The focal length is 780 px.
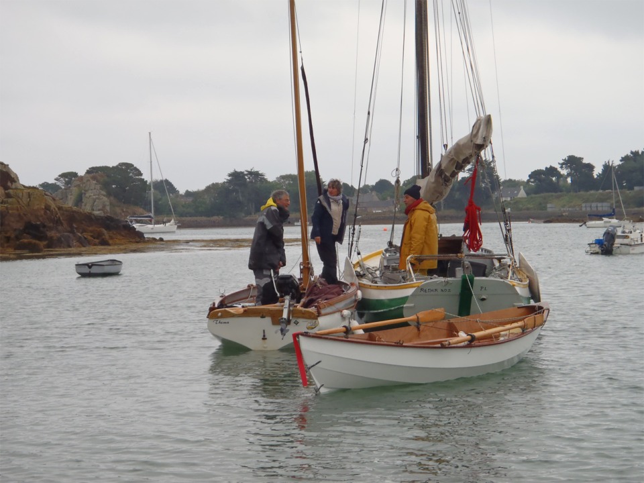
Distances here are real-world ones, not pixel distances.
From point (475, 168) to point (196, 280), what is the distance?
21.2m

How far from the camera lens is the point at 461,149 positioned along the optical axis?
50.8ft

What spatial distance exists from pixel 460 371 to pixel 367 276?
6.20m

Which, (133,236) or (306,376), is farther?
(133,236)

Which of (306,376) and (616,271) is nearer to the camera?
(306,376)

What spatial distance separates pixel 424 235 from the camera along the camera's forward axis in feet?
48.9

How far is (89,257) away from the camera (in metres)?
50.4

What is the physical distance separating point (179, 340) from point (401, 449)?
31.3ft

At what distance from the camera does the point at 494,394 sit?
440 inches

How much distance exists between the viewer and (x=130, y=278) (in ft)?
117

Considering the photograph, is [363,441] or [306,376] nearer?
[363,441]

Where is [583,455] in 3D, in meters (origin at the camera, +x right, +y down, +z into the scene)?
(2.88, 2.35, 8.58)

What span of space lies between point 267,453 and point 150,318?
13.6 metres

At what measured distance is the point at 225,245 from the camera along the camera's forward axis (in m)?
72.9

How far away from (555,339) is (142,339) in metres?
9.09

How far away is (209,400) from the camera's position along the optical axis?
1134 cm

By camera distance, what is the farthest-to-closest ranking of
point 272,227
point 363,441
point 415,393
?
point 272,227, point 415,393, point 363,441

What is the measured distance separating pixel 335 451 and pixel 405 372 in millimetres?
2271

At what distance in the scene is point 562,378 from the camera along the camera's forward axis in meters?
12.5

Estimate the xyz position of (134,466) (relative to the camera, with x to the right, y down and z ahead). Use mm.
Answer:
(-2019, 2423, 8391)

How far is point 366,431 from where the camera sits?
9406 mm

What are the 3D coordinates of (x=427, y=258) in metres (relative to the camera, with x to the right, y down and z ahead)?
(2.01, 0.33, 14.82)

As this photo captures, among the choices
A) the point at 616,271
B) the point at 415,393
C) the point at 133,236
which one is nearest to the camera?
the point at 415,393
